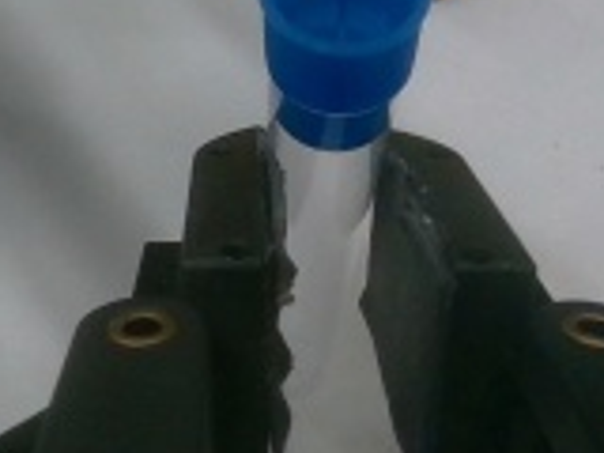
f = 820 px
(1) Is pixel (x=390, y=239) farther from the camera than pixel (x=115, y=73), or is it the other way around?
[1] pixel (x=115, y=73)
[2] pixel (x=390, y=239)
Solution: [1]
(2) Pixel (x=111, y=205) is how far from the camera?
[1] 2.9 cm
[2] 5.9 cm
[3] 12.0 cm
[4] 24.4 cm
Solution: [4]
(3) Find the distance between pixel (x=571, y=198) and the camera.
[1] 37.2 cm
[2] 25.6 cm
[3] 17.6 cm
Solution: [2]
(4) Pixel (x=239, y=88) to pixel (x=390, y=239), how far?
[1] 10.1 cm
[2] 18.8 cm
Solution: [2]
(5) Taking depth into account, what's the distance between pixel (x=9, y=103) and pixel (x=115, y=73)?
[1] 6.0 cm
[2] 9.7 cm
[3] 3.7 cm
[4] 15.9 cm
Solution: [3]
